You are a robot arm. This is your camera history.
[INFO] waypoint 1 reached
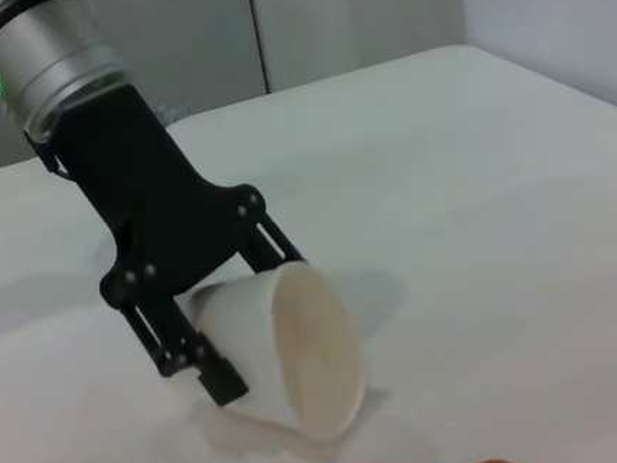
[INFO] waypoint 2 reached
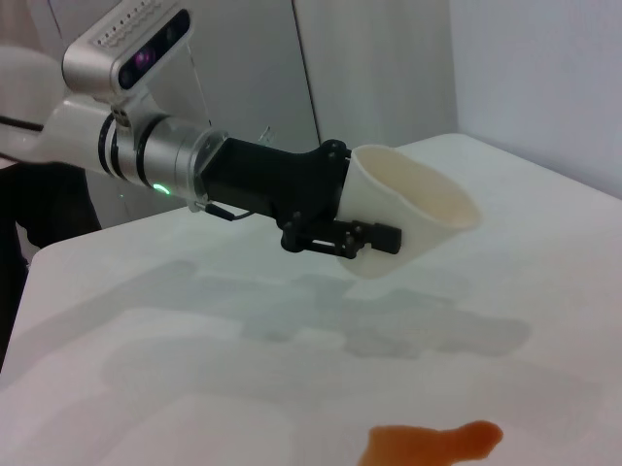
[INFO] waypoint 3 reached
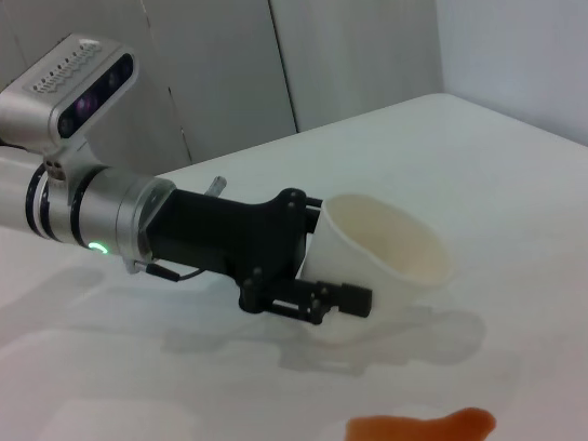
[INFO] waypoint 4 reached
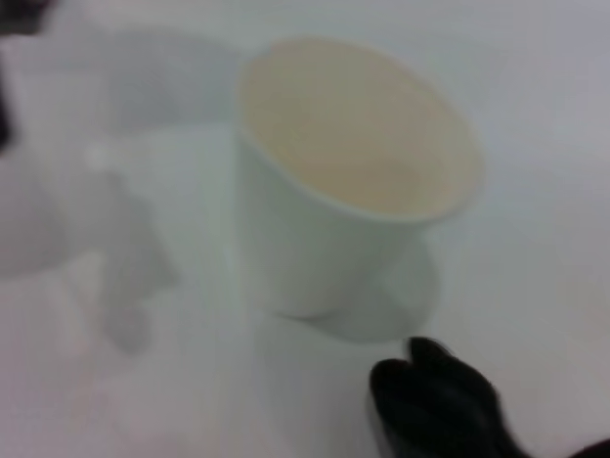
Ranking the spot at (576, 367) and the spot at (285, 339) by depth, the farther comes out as the spot at (576, 367).
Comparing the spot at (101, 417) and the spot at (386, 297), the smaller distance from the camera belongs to the spot at (101, 417).
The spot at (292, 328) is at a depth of 9.3 inches.
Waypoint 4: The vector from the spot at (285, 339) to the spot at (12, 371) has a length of 3.8 inches.
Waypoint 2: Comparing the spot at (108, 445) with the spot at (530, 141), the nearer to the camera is the spot at (108, 445).
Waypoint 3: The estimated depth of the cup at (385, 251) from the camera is 16.8 inches.
